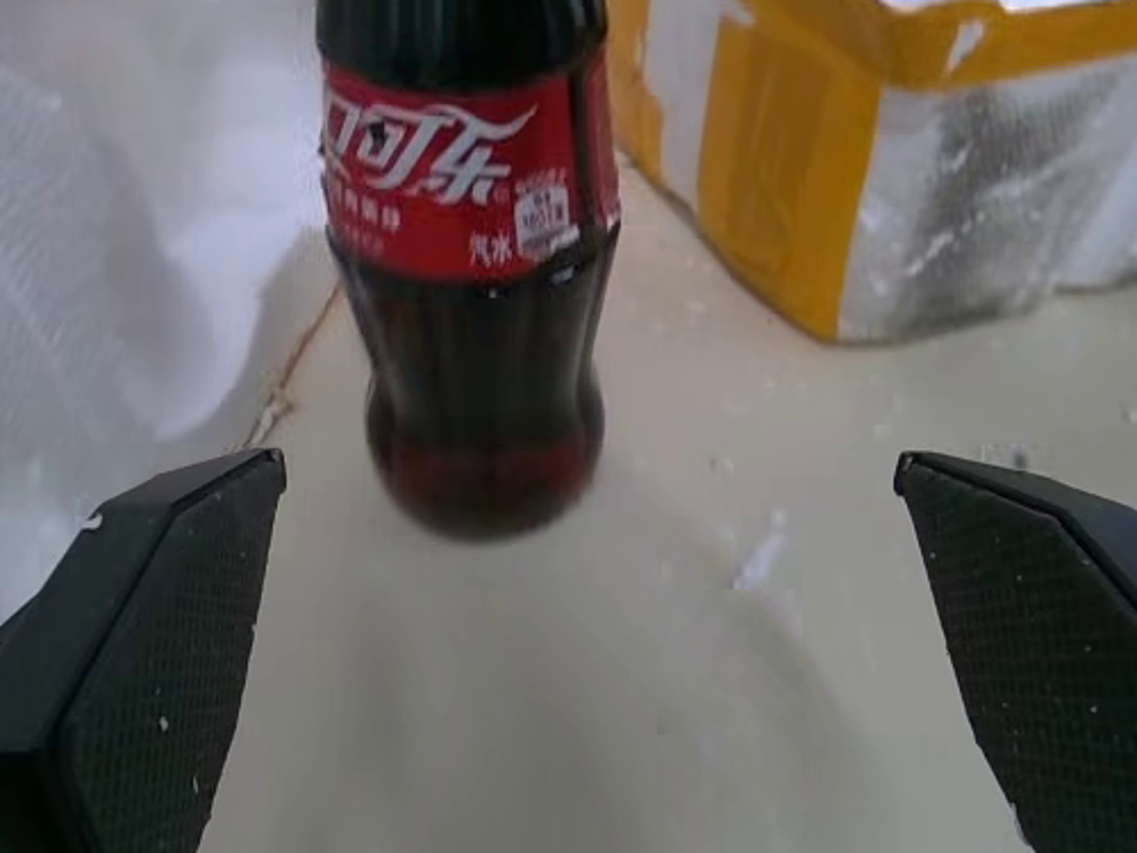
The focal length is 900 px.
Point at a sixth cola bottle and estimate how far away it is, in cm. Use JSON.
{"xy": [462, 21], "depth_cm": 13.7}
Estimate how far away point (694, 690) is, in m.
0.182
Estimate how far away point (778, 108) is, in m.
0.227
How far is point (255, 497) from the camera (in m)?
0.094
